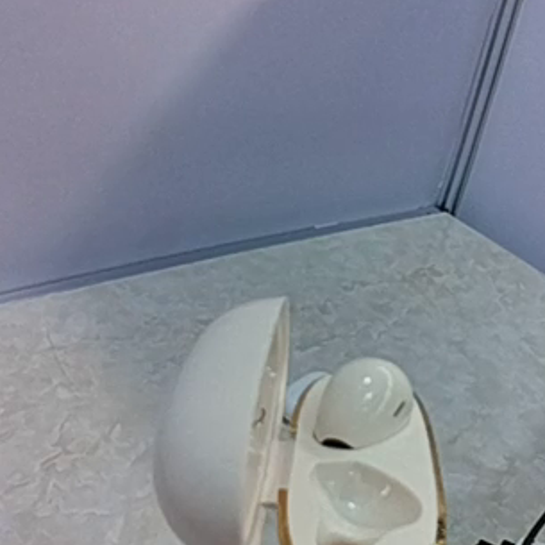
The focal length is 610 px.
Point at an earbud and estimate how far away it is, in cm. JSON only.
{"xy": [367, 397], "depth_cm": 9.0}
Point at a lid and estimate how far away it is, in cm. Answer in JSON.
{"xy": [217, 442], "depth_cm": 7.4}
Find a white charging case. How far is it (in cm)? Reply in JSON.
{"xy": [360, 510], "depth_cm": 7.8}
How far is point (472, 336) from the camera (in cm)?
70.8
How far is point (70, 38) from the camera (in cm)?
50.2
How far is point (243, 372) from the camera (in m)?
0.083
